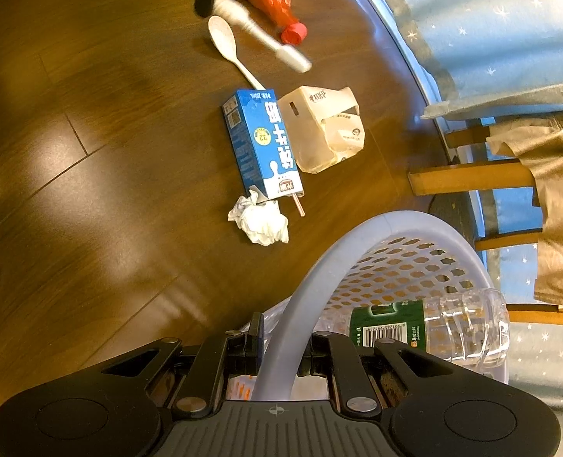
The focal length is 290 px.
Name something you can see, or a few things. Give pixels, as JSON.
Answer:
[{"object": "pale lavender mesh basket", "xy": [339, 255]}, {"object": "toothbrush", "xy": [261, 33]}, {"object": "clear plastic bottle", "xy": [432, 328]}]

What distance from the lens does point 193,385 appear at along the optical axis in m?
0.06

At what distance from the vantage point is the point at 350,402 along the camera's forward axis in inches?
2.10

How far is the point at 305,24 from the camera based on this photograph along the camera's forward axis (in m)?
0.41

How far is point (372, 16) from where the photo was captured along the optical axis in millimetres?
579

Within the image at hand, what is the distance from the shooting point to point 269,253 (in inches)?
12.71

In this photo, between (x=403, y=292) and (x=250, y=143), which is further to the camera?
(x=250, y=143)

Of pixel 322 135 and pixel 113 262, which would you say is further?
pixel 322 135

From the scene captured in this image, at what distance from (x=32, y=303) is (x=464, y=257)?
1.086 ft

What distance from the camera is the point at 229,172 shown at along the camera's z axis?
29.9 cm

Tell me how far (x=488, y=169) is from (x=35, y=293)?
2.090 ft

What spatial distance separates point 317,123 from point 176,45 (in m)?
0.19

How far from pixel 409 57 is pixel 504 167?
0.45m

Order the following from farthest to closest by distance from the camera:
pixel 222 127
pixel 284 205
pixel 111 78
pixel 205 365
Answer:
pixel 284 205 > pixel 222 127 > pixel 111 78 > pixel 205 365

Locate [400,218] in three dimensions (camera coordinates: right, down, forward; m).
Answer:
(0.059, -0.005, 0.135)

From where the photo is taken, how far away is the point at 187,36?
0.28 metres

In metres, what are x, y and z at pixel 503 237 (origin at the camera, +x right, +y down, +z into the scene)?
(0.720, 0.012, 0.739)

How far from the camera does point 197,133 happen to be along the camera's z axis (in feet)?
0.91
